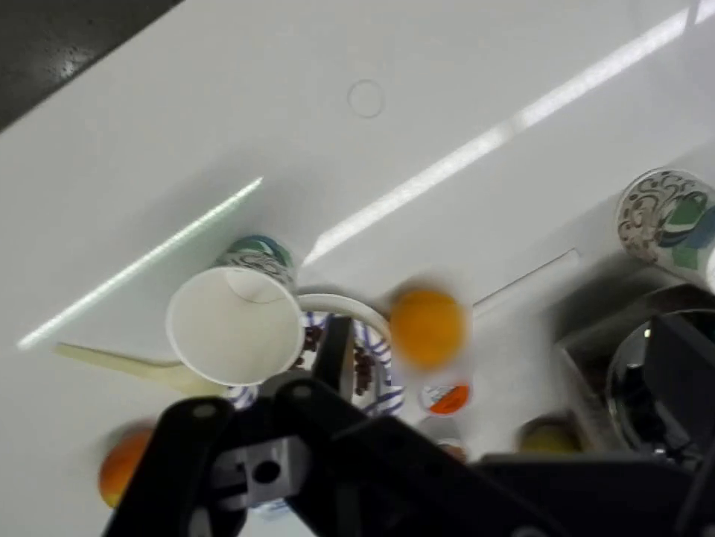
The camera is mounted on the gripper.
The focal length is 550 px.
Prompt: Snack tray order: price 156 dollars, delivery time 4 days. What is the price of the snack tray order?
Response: The price of the snack tray order is 156 dollars.

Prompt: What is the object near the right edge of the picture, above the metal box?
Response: It is a paper cup with a swirly printed pattern.

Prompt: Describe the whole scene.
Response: A robot gripper reaches over a white table holding patterned paper cups, round orange items and a striped dish with dark bits in it. There is also a pale utensil on the left and a shiny metal object on the right. Bright streaks of light reflect off the tabletop.

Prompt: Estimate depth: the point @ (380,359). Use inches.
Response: 19.8 inches.

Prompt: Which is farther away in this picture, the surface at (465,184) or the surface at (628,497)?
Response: The surface at (465,184).

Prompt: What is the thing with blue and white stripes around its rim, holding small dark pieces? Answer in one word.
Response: Plate

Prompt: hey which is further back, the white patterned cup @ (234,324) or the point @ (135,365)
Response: The point @ (135,365).

